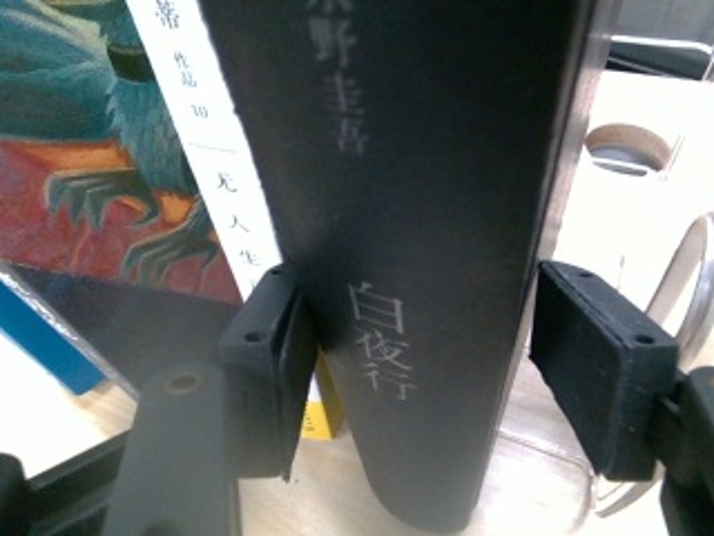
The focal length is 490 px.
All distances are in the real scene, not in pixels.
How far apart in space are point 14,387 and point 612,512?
0.809ft

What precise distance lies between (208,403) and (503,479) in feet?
0.48

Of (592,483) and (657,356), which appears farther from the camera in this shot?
(592,483)

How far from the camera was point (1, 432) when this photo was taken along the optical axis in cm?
20.8

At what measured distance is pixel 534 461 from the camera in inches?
6.97

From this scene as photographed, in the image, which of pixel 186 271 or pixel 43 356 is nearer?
pixel 186 271

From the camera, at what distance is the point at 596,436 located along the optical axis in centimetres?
7.5

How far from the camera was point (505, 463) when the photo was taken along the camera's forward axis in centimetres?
17.8

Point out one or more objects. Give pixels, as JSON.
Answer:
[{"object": "white-spined book", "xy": [213, 168]}, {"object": "colourful cover", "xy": [45, 168]}]

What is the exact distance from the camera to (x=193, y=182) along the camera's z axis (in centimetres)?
13.5

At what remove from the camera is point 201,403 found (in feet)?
0.21

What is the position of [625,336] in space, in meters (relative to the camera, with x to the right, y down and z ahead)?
(0.040, 0.010, 0.069)

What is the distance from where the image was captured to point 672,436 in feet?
0.21

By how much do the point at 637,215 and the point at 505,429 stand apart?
0.480 ft

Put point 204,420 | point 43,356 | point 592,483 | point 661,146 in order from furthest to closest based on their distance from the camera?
point 661,146, point 43,356, point 592,483, point 204,420

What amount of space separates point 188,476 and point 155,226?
0.09m

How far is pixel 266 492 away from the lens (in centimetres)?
18.1

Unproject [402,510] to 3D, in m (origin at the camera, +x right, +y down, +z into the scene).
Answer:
(0.015, 0.077, 0.154)
